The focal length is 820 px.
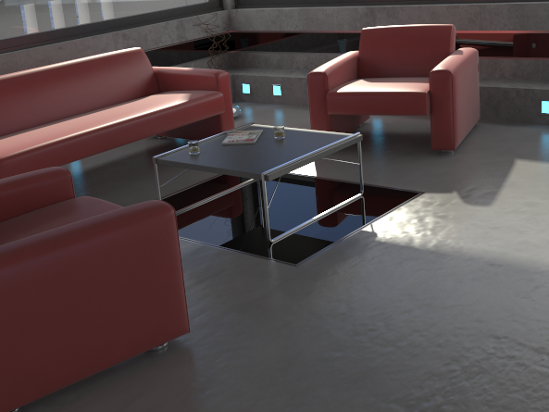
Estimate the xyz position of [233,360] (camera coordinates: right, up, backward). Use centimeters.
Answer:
(-18, -67, -361)

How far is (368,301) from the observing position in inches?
160

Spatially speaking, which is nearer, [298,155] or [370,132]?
[298,155]

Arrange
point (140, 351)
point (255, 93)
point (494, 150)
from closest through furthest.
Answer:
point (140, 351) → point (494, 150) → point (255, 93)

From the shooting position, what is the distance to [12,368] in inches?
127

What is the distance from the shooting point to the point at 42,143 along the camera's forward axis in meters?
5.61

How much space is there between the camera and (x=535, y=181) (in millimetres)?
5586

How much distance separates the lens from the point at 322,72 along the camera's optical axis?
6540mm

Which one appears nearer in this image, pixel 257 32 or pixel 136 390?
pixel 136 390

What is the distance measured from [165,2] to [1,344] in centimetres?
617

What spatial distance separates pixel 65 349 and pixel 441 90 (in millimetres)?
3818

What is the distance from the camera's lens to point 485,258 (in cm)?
444

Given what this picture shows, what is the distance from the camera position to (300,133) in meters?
5.64

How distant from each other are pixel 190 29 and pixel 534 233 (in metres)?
5.19

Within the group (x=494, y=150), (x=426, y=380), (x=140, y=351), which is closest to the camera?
(x=426, y=380)

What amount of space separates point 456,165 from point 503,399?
3.11 meters

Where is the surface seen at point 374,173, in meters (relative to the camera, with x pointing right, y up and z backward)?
(0.73, 0.24, -6.06)

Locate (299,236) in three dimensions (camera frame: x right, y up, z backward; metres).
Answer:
(0.15, -0.18, -4.97)

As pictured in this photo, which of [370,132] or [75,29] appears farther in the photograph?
[75,29]

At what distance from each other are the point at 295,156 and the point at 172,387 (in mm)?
2037

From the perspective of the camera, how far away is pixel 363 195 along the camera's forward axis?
18.4 ft

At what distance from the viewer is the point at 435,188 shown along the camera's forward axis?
5.62 m

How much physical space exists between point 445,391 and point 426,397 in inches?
3.5
